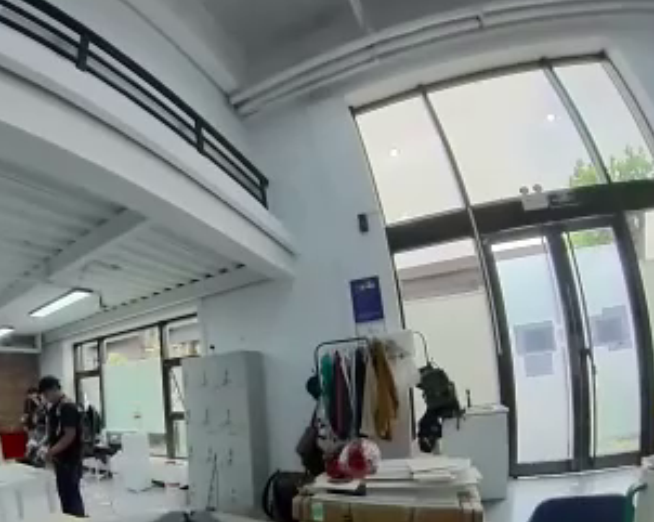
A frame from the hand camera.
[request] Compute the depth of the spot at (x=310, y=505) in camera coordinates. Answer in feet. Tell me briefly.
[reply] The camera is 6 feet from the spot at (x=310, y=505).
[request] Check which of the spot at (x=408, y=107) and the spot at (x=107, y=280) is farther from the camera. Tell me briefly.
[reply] The spot at (x=408, y=107) is more distant.
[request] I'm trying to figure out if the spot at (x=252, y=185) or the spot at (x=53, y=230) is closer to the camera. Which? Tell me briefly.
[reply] the spot at (x=53, y=230)
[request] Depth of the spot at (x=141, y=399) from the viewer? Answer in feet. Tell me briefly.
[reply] 14 feet.
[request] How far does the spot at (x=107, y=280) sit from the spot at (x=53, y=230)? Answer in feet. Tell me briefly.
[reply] Roughly 4 feet.
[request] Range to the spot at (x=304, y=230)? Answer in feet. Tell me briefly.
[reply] 13 feet or so.
